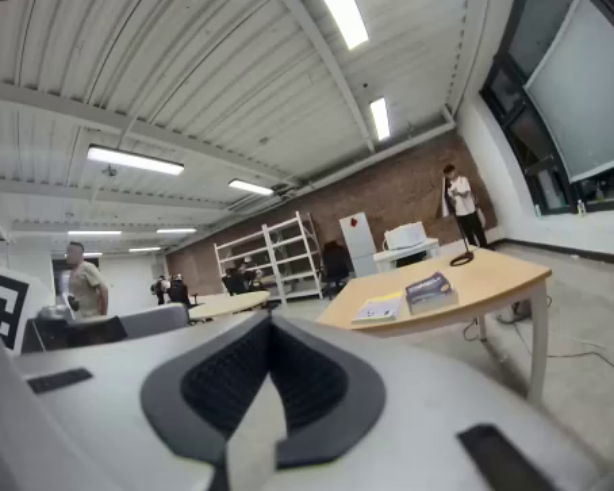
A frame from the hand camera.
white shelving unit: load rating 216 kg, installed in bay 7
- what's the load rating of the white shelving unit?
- the white shelving unit is rated for 216 kg.
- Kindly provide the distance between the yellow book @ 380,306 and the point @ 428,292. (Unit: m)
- 0.22 m
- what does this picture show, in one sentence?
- a fisheye view over a dark gripper into a big workshop-like room with tables, shelves and several people.
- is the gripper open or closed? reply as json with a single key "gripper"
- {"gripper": "closed"}
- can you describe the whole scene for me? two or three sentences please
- it's a wide, tilted view of a large indoor workspace with a corrugated white ceiling, strip lights and a brown back wall. a wooden-topped table with a couple of items on it stands on the right, with white shelving further back. a few people are around the room, and a dark gripper fills the bottom of the view.
